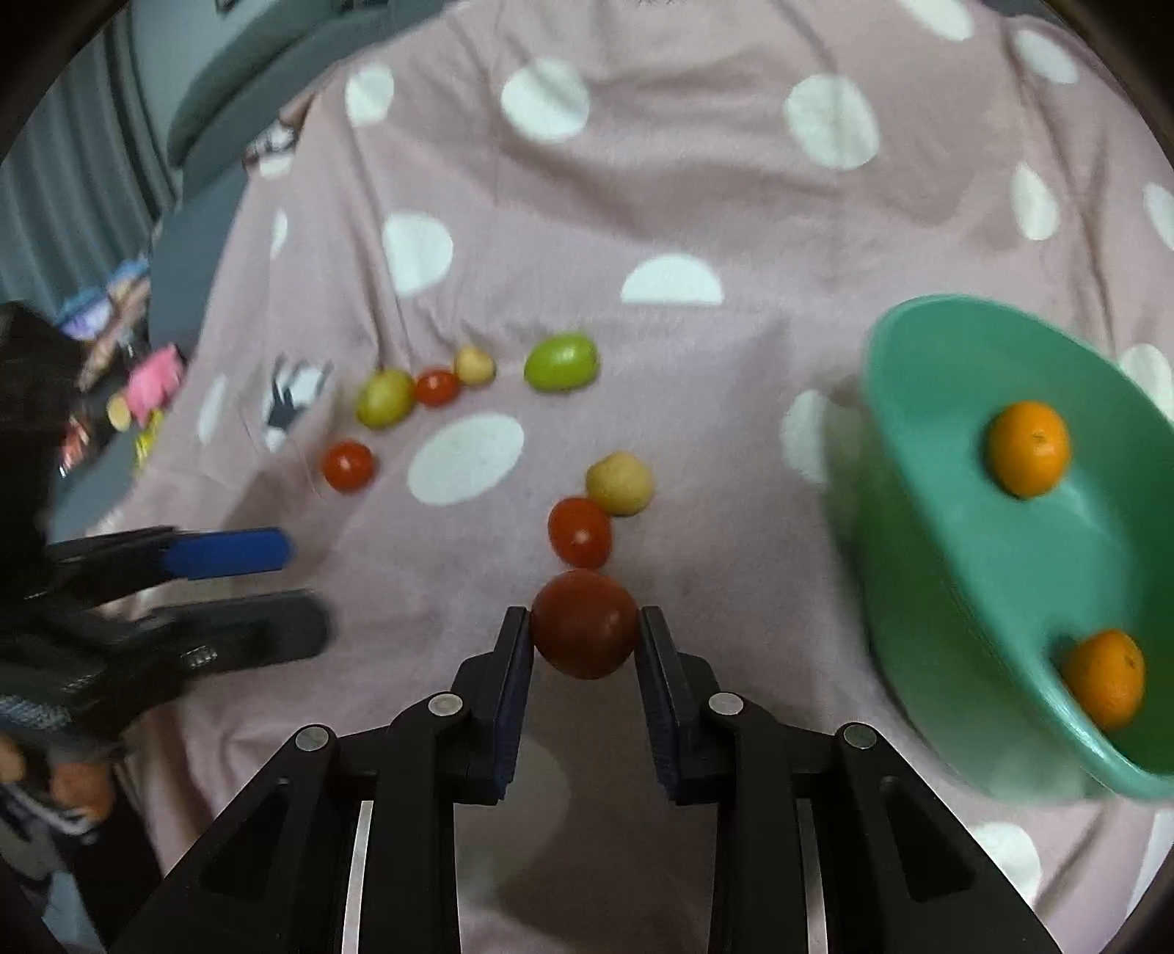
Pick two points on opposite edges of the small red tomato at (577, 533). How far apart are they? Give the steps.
Actual span ≈ 2.4 cm
Edge pixels: (548, 533), (611, 533)
Span in the image = 611 - 548 = 63 px
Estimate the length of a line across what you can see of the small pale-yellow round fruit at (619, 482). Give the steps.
Actual span ≈ 2.6 cm
Edge pixels: (596, 463), (646, 505)
Span in the image = √((646 - 596)² + (505 - 463)²) = 65 px
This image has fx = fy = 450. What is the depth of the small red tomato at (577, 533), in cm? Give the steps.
Distance = focal length × actual span / span in the image = 450 × 2.4 / 63 = 17.1 cm
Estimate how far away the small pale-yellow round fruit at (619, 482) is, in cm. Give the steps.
Distance = focal length × actual span / span in the image = 450 × 2.6 / 65 = 18.0 cm
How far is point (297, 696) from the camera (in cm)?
13.8
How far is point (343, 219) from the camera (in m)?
0.29
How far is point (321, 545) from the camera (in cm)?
21.4
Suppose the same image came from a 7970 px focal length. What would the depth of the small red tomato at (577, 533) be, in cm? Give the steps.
Distance = focal length × actual span / span in the image = 7970 × 2.4 / 63 = 303.6 cm
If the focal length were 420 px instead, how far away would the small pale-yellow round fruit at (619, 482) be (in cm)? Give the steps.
Distance = focal length × actual span / span in the image = 420 × 2.6 / 65 = 16.8 cm
